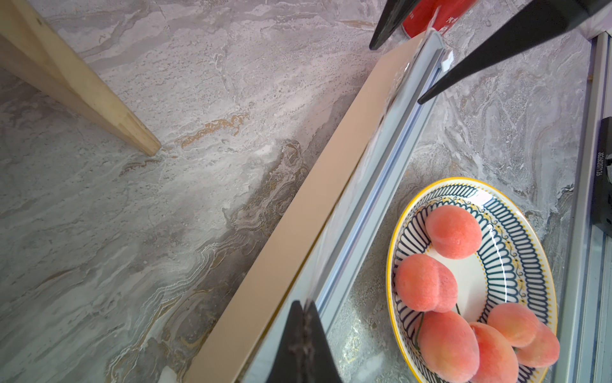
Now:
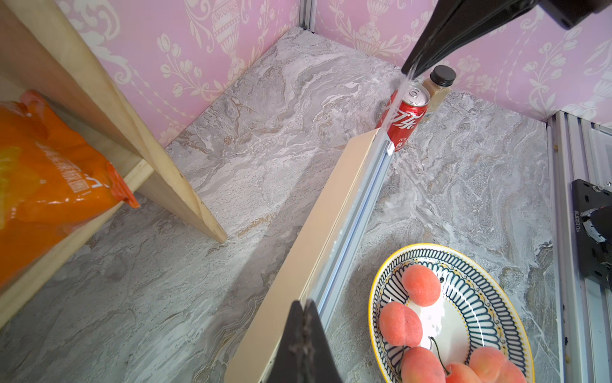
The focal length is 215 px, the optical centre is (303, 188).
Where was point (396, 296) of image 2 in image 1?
[414, 244]
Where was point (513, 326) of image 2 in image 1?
[540, 279]
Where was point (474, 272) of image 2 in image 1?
[510, 217]
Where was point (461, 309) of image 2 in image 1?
[483, 259]
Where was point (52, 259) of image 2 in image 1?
out of view
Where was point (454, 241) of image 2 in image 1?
[481, 177]
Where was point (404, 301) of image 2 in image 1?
[422, 249]
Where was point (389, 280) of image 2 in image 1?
[409, 223]
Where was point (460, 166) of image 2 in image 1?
[500, 81]
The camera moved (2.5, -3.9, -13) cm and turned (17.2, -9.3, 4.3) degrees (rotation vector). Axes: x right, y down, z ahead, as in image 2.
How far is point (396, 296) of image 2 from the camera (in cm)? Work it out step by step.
Same point in image 1: (414, 244)
Lens distortion: small, but non-square pixels can throw off triangulation
Depth by eye: about 31.4 cm
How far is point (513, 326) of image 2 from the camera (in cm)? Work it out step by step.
Same point in image 1: (540, 279)
Lens distortion: small, but non-square pixels can throw off triangulation
Depth by eye: about 28.7 cm
